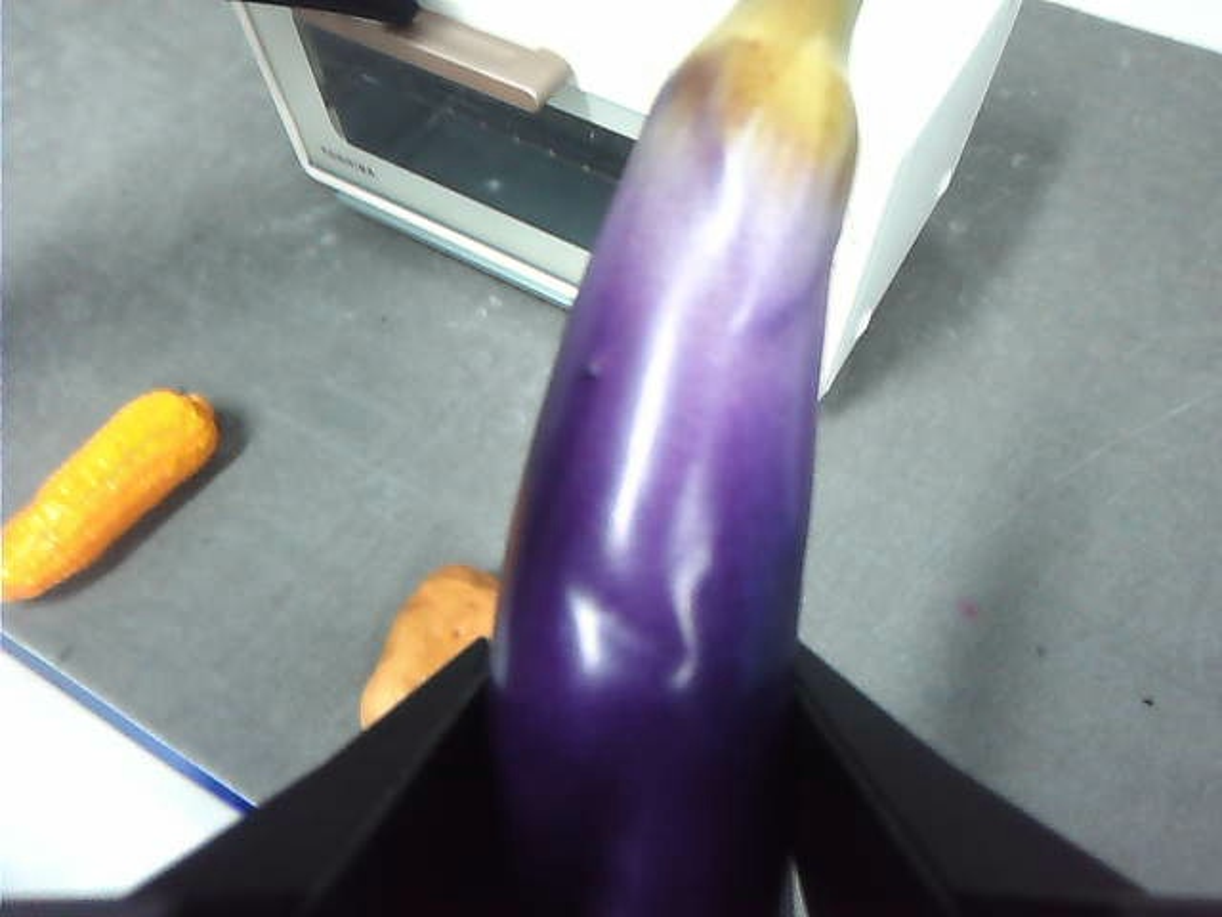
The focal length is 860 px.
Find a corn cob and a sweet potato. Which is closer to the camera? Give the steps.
Corn cob: at (105, 488), depth ≈ 43.8 cm
Sweet potato: at (430, 640), depth ≈ 38.2 cm
Comparison: 38.2 < 43.8
Closer: sweet potato
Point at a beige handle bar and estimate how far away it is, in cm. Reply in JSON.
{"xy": [478, 62], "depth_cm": 36.2}
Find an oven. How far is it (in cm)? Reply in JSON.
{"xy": [573, 115], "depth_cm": 39.9}
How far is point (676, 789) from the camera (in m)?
0.080
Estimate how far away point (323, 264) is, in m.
0.555
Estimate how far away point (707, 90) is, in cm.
9.2
